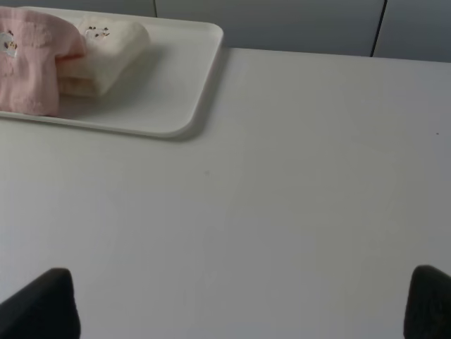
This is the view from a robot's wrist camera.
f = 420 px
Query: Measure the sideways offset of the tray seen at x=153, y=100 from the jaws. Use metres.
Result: left by 0.092
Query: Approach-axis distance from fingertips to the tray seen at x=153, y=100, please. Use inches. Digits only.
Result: 16.9
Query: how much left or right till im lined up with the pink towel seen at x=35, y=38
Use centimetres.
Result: left by 20.8
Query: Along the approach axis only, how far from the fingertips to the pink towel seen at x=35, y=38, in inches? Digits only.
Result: 15.2
